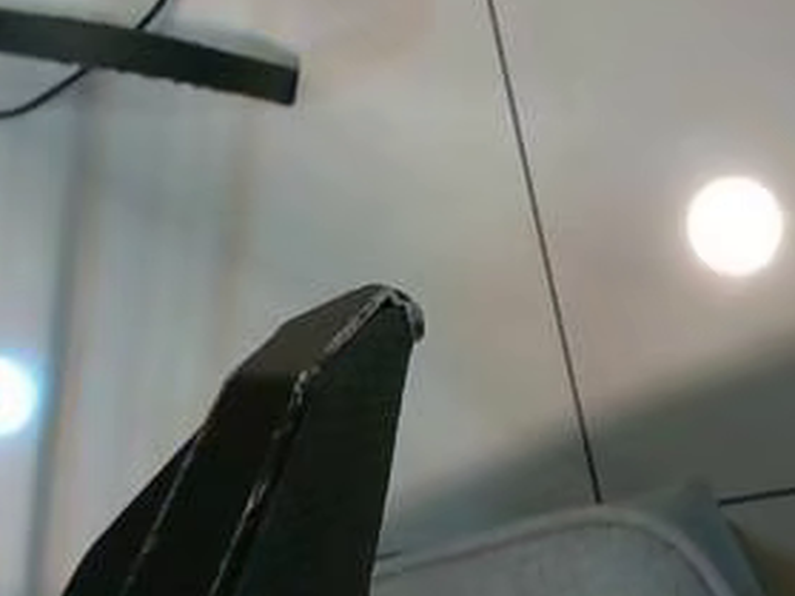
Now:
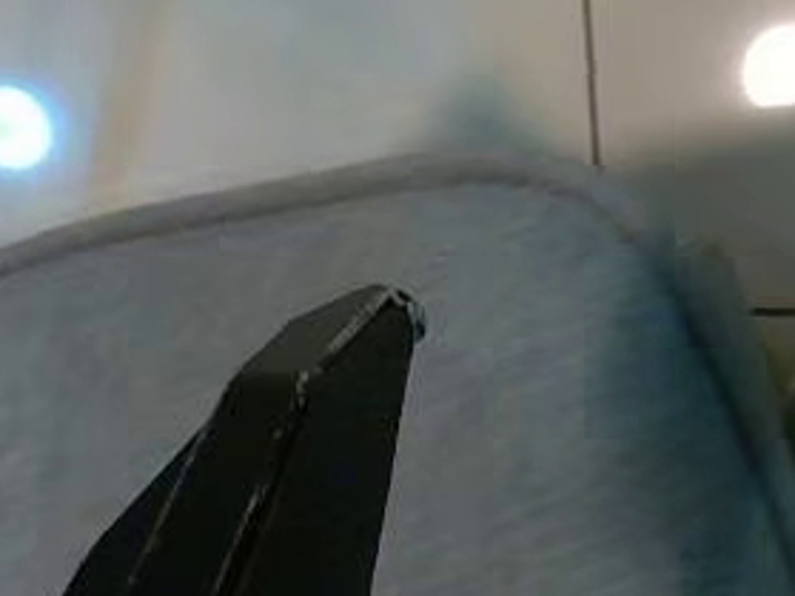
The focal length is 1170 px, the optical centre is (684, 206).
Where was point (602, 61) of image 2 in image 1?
[570, 341]
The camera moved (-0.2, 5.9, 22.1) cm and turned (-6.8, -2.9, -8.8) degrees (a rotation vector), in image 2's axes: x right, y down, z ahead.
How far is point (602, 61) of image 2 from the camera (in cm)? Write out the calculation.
Same point in image 1: (570, 341)
Lens distortion: small
Without the rotation = (570, 341) rotated by (6.8, 2.9, 8.8) degrees = (621, 188)
Disparity in y = 188 − 61 = 127 px
Pixels from centre = 188 − 206 = -18 px
Depth = (focal length × move down − pixels from centre × move ahead) / disparity = (1170 × 5.9 − (-18) × 22.1) / 127 = (6903 − (-397.8)) / 127 = 7300.8 / 127 = 57.5 cm
